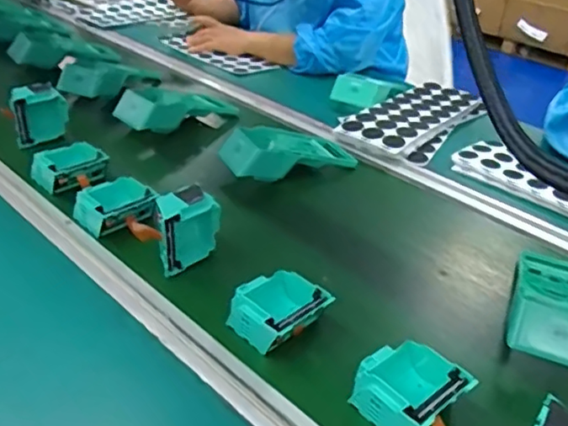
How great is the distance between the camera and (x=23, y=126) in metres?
0.860

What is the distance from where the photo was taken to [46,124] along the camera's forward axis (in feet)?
2.888

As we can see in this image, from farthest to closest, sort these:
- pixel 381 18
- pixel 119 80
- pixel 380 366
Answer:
pixel 381 18, pixel 119 80, pixel 380 366

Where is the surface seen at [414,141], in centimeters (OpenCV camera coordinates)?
(19.9, -11.0, 88.7)

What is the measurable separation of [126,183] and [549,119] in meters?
0.650

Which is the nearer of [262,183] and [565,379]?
[565,379]

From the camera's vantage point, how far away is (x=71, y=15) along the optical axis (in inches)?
59.59

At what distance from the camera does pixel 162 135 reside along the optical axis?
35.76 inches

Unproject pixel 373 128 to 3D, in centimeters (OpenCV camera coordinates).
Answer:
(13.8, -13.0, 89.8)

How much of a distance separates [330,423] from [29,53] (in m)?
0.954

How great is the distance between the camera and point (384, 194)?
0.805 m

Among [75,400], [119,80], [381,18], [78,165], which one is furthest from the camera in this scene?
[381,18]

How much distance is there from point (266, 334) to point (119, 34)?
1.170m

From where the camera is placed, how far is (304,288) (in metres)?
0.553

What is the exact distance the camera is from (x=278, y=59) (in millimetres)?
1279

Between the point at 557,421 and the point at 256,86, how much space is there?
0.893 metres

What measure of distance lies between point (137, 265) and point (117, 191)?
0.096 metres

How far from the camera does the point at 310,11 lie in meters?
1.214

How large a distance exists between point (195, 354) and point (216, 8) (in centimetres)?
105.7

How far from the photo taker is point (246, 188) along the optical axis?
2.562 ft

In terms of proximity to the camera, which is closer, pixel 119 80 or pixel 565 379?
pixel 565 379

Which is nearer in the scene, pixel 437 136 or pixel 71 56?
pixel 437 136

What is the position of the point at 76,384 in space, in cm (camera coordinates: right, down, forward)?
(-31.4, 26.0, 90.4)
